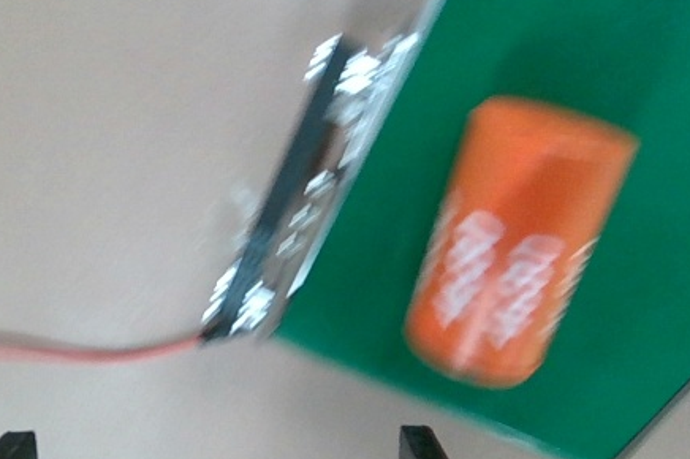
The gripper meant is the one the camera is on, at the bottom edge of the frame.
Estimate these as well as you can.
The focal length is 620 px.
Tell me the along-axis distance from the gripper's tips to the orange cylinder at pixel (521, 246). 2.7cm more.
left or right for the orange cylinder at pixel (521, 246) Should be right.
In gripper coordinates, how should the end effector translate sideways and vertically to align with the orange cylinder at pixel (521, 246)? The gripper should go 9.0cm to the right and 4.9cm up.
